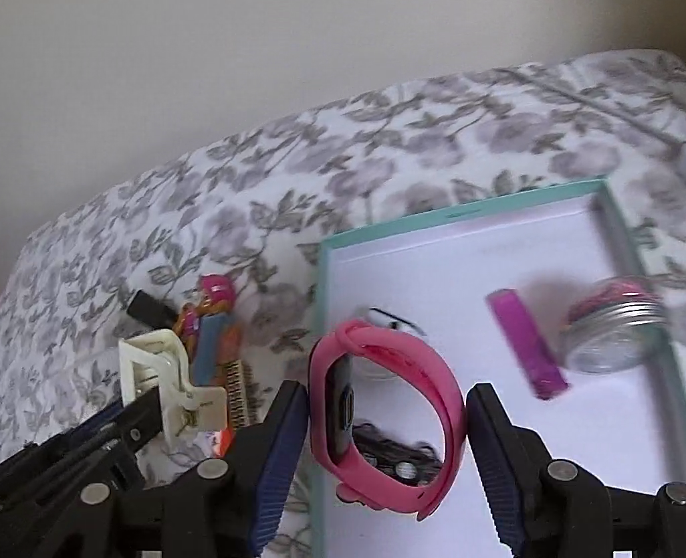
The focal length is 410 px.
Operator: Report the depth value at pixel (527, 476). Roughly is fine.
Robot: I'd say 7 centimetres.
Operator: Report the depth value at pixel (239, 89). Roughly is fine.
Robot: I'd say 50 centimetres.
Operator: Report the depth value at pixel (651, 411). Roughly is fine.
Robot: I'd say 19 centimetres.
